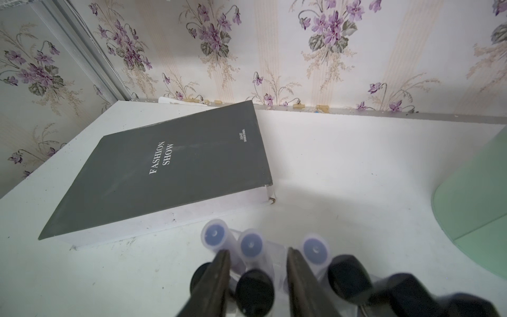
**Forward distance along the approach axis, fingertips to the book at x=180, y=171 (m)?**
The book: 0.135 metres.

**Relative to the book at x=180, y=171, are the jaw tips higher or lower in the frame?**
The jaw tips are lower in the frame.

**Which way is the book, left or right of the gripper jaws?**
Looks like left.

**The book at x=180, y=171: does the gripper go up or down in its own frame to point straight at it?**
Move the gripper down.

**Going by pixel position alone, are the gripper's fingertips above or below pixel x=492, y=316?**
In the photo, the gripper's fingertips are above pixel x=492, y=316.

